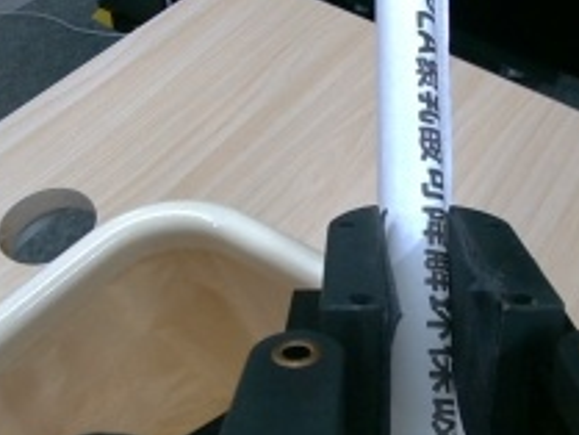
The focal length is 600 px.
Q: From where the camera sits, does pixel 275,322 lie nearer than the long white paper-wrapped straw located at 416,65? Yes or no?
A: no
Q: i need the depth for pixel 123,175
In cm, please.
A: 35.3
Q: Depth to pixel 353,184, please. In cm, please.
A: 34.0
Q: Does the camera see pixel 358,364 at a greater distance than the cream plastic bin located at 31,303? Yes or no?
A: no
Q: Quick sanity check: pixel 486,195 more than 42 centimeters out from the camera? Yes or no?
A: no
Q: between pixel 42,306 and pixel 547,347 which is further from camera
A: pixel 42,306
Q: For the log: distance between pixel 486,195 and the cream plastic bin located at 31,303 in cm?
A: 25.9
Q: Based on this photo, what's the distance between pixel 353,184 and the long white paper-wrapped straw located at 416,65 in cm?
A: 22.3
